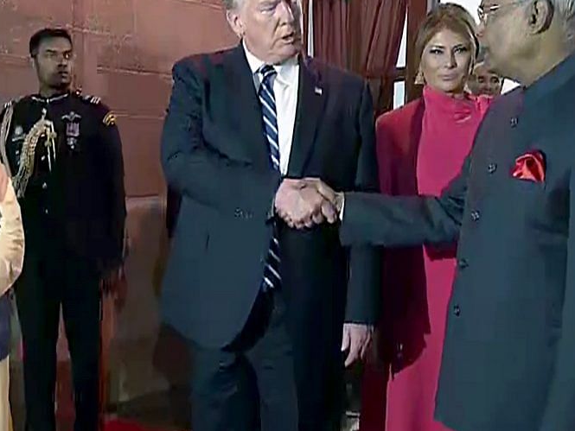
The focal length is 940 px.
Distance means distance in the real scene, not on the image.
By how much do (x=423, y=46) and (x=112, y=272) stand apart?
5.51 ft

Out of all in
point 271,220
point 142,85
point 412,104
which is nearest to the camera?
point 271,220

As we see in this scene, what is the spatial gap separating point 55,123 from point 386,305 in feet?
5.21

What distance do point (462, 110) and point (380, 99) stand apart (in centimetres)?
174

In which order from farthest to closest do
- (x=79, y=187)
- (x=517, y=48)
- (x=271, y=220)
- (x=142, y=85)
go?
(x=142, y=85) > (x=79, y=187) > (x=271, y=220) > (x=517, y=48)

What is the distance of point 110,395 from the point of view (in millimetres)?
4196

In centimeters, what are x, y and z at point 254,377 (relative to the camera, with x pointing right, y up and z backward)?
(-7, -35, -199)

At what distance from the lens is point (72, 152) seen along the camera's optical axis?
10.8ft

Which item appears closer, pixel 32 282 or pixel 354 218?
pixel 354 218

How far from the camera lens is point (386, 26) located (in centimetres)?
383

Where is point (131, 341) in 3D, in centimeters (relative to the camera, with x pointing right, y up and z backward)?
(-73, -59, -433)

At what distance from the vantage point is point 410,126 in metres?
2.20

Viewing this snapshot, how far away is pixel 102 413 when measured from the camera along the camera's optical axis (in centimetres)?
366

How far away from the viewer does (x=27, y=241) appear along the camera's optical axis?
129 inches

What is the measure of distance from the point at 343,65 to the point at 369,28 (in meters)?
0.19

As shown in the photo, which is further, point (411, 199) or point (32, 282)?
point (32, 282)

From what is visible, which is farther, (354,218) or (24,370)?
(24,370)

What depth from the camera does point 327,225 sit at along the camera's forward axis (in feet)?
6.42

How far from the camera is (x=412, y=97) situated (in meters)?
3.14

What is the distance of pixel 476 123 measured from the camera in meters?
2.12

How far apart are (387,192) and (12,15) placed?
1886 millimetres

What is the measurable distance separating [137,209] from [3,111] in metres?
1.08

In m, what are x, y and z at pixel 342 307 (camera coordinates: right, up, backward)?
(0.12, -0.20, -2.02)
